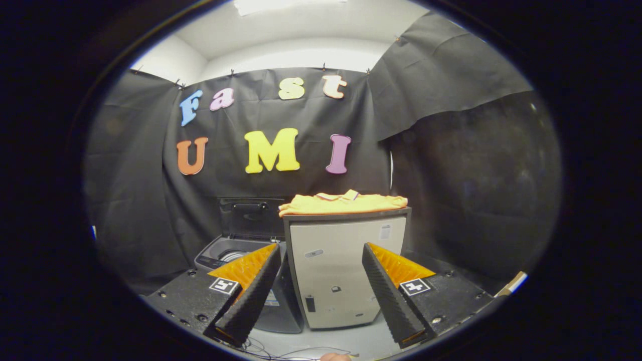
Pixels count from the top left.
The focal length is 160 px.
**Now find how far point (361, 142) is from the pale cabinet at (346, 271).**
About 915 millimetres.

**camera to point (361, 142) longer than camera to the pale cabinet at (346, 271)? Write 1 for yes and 0 for no.**
1

**Which of these two is further from the camera: point (443, 198), point (379, 111)?**
Point (379, 111).

**From where this photo was taken, how far away is the washing machine at (228, 255)?**
About 591 millimetres.

**Need to know if point (306, 99) is further from the camera than point (358, 251). Write 1 for yes and 0 for no.**
1

**What is the true 3D distance from point (306, 99) to point (333, 96)?**
About 212 millimetres.

**Work out how far point (333, 96) is from the camera's viewpoint.**
About 1075 millimetres.

**please estimate depth for point (256, 167)**
About 986 millimetres.

